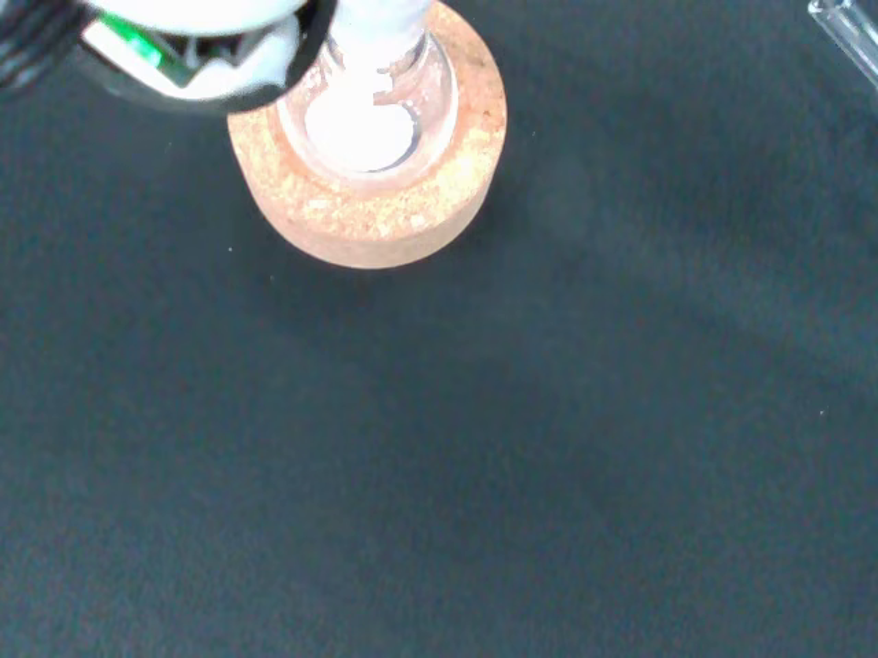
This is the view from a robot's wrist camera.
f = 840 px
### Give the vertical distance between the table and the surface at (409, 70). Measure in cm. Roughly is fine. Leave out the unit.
6

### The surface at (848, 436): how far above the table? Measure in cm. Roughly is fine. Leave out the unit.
0

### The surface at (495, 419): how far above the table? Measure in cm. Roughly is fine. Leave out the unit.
0

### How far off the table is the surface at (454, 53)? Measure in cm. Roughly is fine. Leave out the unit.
3

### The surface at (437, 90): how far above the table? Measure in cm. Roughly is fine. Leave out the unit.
4

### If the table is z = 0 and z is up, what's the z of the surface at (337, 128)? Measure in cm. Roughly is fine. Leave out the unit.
4

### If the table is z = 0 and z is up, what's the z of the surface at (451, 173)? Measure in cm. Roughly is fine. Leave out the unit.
3

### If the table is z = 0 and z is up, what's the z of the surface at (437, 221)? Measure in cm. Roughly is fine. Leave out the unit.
3

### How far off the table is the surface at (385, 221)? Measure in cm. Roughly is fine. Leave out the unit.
3

